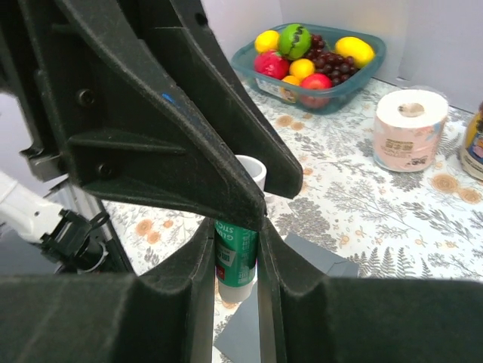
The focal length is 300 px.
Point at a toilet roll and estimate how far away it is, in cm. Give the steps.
Pixel: (411, 116)
Opposite edges: (402, 171), (415, 89)
Apparent span = √((415 - 402)² + (171 - 89)²) = 83 px
Actual span ≈ 14.3 cm
Depth = focal length · actual span / apparent span = 300 · 14.3 / 83 = 51.7 cm
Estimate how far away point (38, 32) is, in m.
0.095
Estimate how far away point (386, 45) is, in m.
0.685
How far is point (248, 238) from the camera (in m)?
0.116
